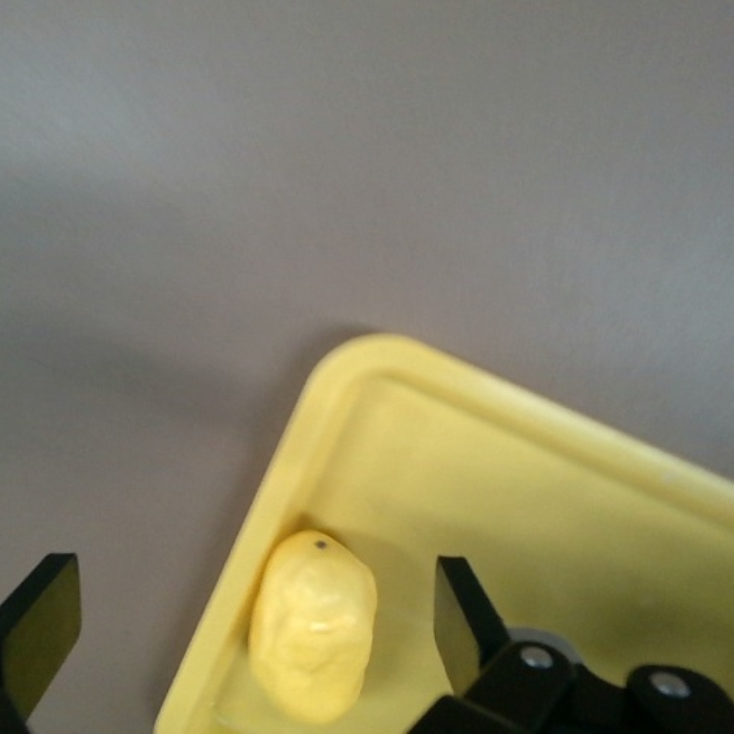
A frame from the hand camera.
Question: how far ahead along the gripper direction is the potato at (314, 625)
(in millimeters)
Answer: 100 millimeters forward.

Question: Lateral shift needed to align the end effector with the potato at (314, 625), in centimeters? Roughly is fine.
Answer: My estimate is 2 centimeters to the right.

